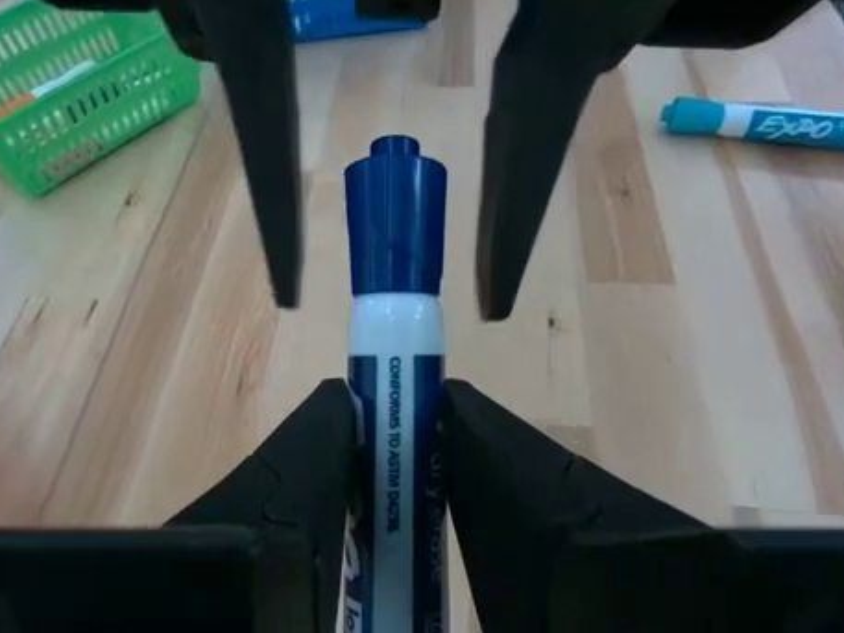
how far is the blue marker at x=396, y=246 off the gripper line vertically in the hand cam Up 3.1 centimeters.
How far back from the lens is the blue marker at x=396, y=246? 9.9 centimeters.
